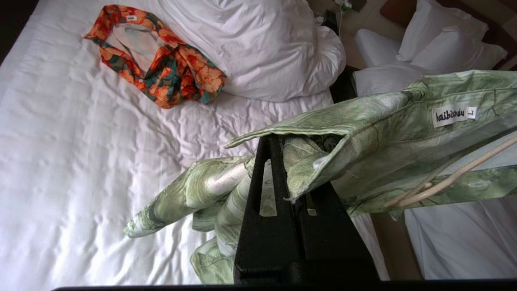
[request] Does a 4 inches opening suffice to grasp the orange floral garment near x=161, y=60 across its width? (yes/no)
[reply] No
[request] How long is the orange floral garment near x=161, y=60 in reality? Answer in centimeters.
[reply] 44.8 centimeters
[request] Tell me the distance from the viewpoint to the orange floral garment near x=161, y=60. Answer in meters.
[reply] 0.791 meters
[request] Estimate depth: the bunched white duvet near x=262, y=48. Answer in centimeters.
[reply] 90.5 centimeters
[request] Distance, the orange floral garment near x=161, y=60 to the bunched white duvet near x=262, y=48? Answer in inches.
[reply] 13.4 inches
